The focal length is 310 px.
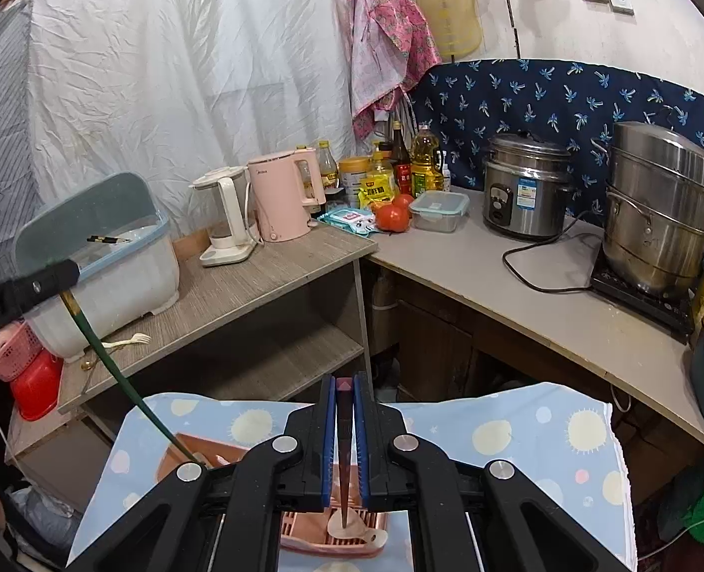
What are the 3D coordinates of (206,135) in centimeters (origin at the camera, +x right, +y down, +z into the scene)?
(-39.8, -42.4, 71.8)

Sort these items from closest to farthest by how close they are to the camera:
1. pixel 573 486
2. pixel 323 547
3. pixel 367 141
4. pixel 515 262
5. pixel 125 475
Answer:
1. pixel 323 547
2. pixel 573 486
3. pixel 125 475
4. pixel 515 262
5. pixel 367 141

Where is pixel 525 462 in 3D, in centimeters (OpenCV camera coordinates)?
(20.6, 20.3, 27.9)

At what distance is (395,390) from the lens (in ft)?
3.914

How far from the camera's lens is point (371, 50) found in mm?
892

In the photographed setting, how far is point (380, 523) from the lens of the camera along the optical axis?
0.189m

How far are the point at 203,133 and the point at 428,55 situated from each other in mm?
855

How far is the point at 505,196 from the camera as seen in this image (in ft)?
2.265

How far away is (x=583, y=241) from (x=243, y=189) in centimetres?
94.7

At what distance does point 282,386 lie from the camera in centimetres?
83.1

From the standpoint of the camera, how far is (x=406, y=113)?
107.2 centimetres

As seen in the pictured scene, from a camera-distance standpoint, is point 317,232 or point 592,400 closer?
point 592,400

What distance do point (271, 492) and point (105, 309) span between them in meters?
0.642

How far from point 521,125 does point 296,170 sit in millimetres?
741

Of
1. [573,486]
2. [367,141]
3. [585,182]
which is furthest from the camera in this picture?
[367,141]

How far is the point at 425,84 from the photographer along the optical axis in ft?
3.302

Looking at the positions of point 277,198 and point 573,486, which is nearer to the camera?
point 573,486

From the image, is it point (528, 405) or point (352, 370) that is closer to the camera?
point (528, 405)

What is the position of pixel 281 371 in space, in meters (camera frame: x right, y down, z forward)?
(-0.209, 0.252, 0.880)

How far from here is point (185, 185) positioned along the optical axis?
0.749 m

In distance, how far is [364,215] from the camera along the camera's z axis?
2.856 ft

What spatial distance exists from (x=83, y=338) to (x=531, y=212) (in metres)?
1.079

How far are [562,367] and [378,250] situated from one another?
0.502 m
